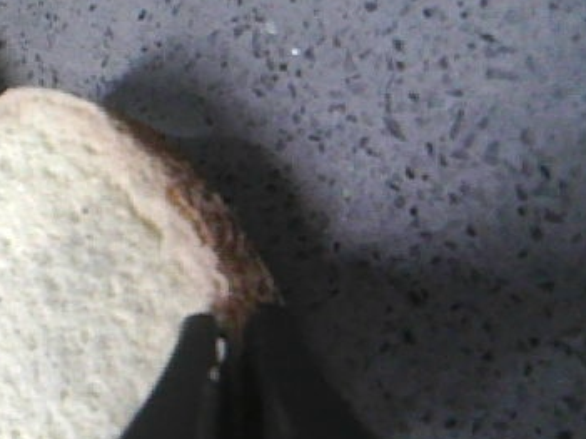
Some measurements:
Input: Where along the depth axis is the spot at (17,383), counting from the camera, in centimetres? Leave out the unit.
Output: 14.2
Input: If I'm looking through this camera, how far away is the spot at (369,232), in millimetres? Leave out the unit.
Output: 145
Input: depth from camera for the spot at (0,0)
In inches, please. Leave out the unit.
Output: 8.1
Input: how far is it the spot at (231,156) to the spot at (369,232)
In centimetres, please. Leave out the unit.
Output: 3.4
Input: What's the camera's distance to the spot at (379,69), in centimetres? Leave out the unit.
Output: 14.6
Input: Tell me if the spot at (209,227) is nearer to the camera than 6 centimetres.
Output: nope
